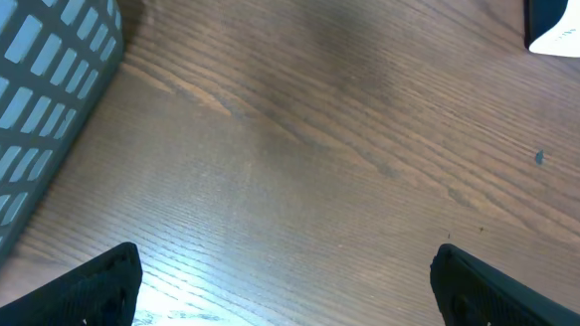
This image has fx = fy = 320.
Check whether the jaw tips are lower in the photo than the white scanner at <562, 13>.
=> Yes
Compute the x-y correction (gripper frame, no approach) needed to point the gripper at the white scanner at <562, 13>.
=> Right 11.1 inches and up 2.1 inches
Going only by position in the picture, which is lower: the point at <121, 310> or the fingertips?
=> The point at <121, 310>
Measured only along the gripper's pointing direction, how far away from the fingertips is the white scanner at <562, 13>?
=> About 11.1 inches
